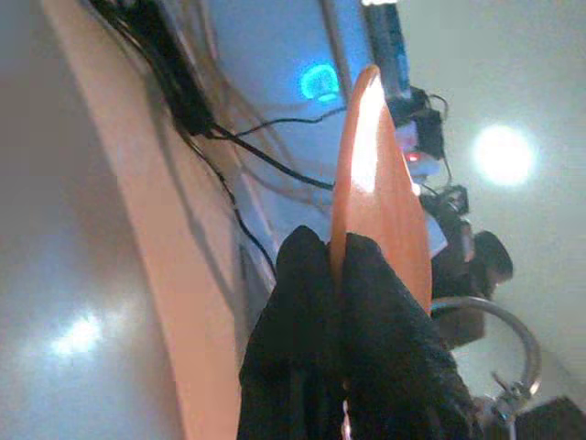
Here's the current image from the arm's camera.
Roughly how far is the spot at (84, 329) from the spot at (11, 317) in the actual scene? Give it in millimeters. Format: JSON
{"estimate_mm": 28}

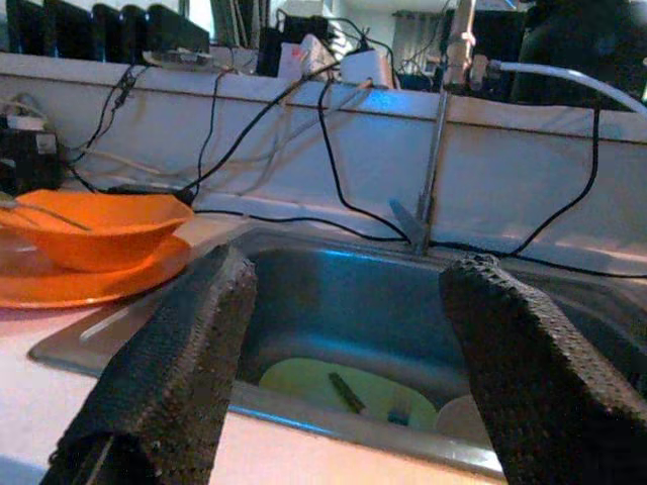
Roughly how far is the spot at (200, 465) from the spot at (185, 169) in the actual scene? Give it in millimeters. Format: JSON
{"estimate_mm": 704}

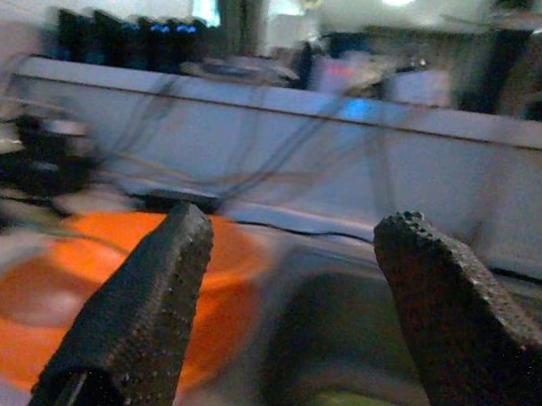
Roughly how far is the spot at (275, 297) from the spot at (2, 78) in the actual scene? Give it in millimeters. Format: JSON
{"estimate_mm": 711}

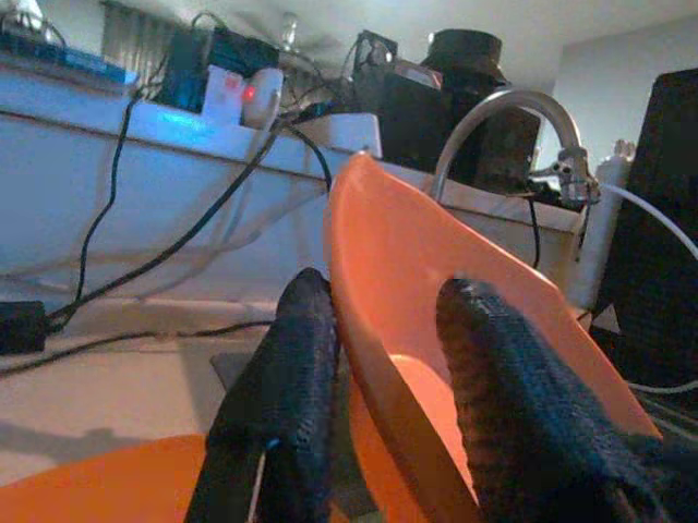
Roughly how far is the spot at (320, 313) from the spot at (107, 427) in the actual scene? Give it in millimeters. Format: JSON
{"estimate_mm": 302}

